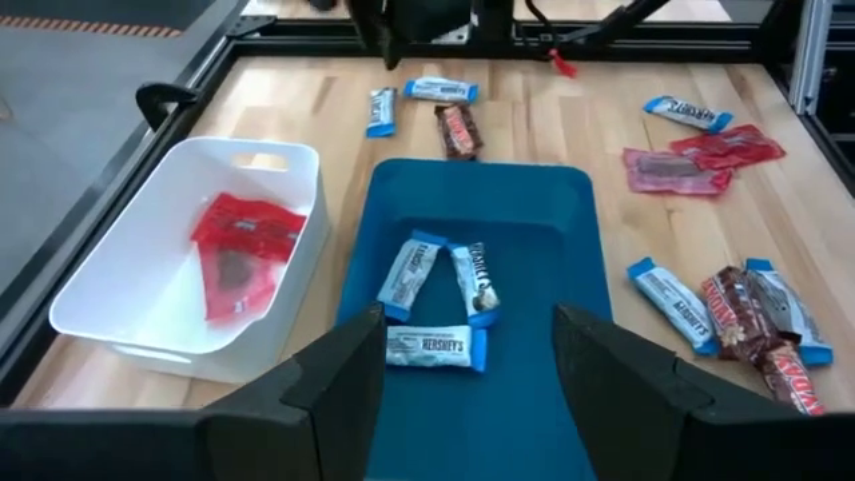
Input: By how much, and which way, is the blue tray near (535, 215) off to the side of the gripper?
Output: Right by 87 millimetres.
Input: Before grasping the white tray near (186, 174), should you move the gripper right?
Output: No.
